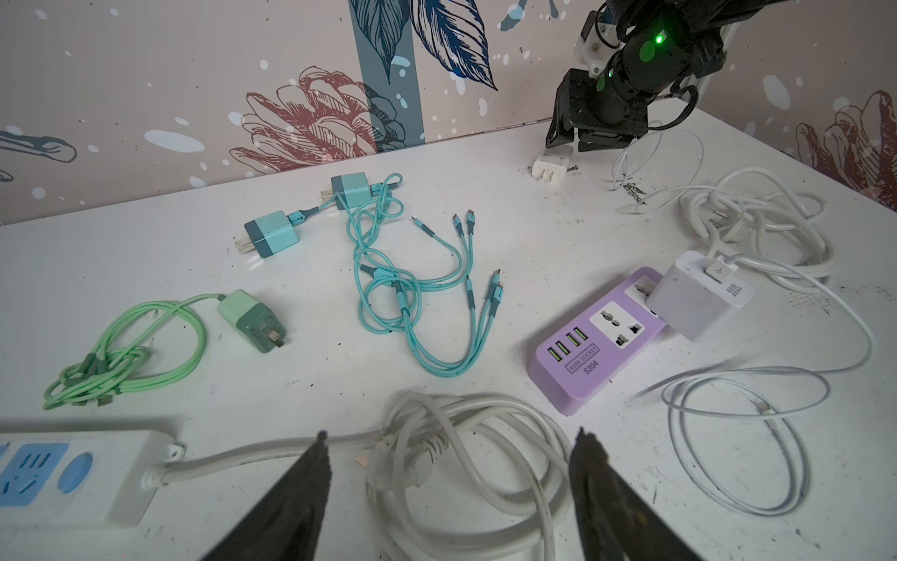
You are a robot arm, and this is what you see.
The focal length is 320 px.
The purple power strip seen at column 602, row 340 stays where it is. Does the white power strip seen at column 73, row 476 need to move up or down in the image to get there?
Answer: Up.
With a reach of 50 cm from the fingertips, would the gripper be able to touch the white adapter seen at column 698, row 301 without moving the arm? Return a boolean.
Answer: True
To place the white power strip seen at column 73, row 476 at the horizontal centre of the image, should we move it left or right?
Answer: Right.
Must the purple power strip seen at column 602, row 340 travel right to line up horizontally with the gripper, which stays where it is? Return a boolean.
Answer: False
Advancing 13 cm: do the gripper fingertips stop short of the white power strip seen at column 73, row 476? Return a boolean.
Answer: False
